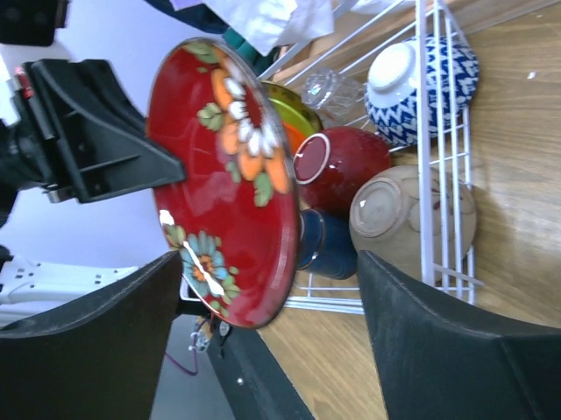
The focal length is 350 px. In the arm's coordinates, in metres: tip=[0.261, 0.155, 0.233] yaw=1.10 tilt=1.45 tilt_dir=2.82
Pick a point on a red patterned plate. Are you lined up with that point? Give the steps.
Red patterned plate: pixel (230, 219)
Spot straight below the gripper: (276, 259)
Offset right in the image ≈ -0.041 m
Offset up in the image ≈ 0.036 m
Image right, in the arm's axes = (cos(yaw), sin(yaw)) = (cos(1.10), sin(1.10)) = (0.454, 0.891)
Image up, in the arm's axes = (-sin(yaw), cos(yaw)) = (-0.891, 0.454)
Move = offset right * image right + offset up * image up = -0.041 * (0.454, 0.891) + 0.036 * (-0.891, 0.454) = (-0.051, -0.020) m
Goal = tip + move = (0.261, 0.155) + (-0.051, -0.020) = (0.210, 0.135) m
Distance to move = sqrt((-0.051)^2 + (-0.020)^2) = 0.055 m
Lined up (within 0.02 m)? 0.055 >= 0.02, so no
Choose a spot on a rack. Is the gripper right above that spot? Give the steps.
Rack: pixel (316, 293)
Spot straight below the gripper: (276, 259)
Offset right in the image ≈ -0.206 m (as if seen from straight overhead; perspective puts the point's pixel right of the landing spot)
Offset up in the image ≈ 0.067 m (as if seen from straight overhead; perspective puts the point's pixel below the landing spot)
Image right, in the arm's axes = (cos(yaw), sin(yaw)) = (cos(1.10), sin(1.10)) = (0.454, 0.891)
Image up, in the arm's axes = (-sin(yaw), cos(yaw)) = (-0.891, 0.454)
Move = offset right * image right + offset up * image up = -0.206 * (0.454, 0.891) + 0.067 * (-0.891, 0.454) = (-0.153, -0.153) m
Goal = tip + move = (0.261, 0.155) + (-0.153, -0.153) = (0.108, 0.002) m
Distance to move = sqrt((-0.153)^2 + (-0.153)^2) = 0.216 m
Lined up (within 0.02 m)? 0.216 >= 0.02, so no
